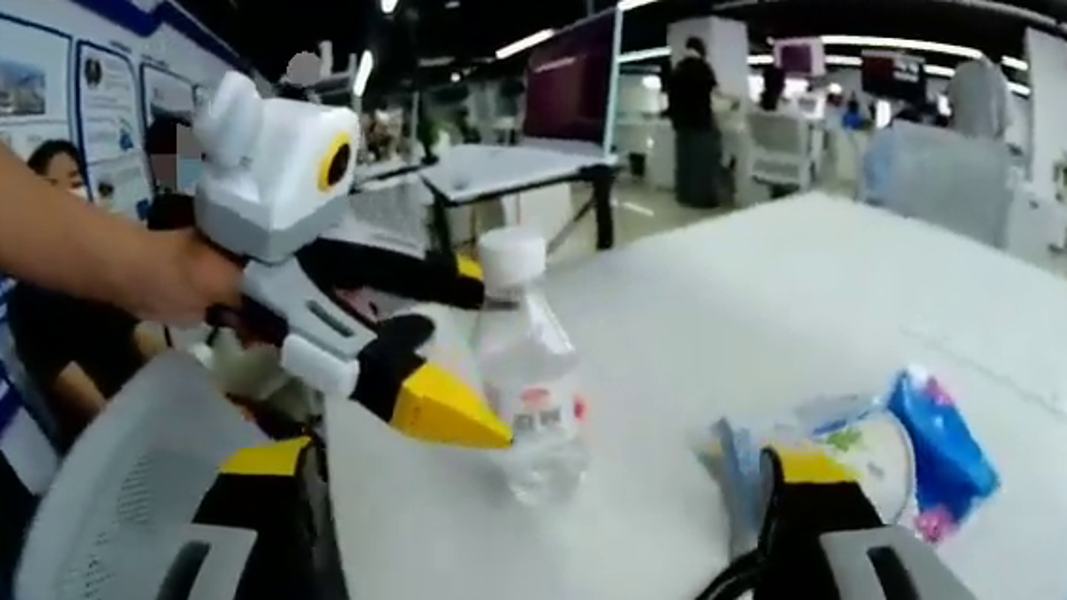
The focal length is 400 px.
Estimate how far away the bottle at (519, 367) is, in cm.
19.6
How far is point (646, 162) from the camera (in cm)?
448.6
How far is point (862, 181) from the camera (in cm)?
167.6
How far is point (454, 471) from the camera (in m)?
0.27
